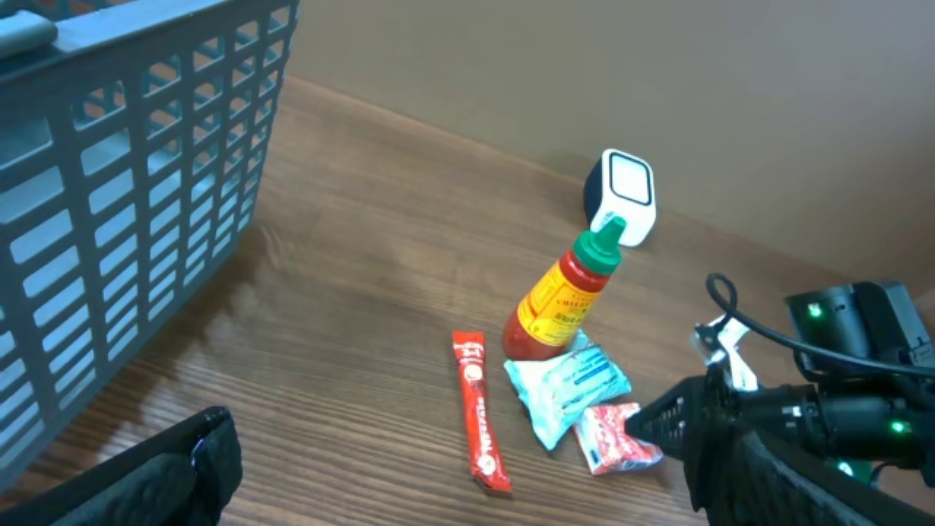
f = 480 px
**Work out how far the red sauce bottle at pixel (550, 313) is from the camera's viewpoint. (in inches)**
17.1 in.

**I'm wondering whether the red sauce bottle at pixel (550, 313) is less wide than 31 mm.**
No.

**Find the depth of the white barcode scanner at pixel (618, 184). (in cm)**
68.7 cm.

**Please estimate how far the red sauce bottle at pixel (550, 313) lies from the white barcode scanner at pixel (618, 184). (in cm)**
33.2 cm.

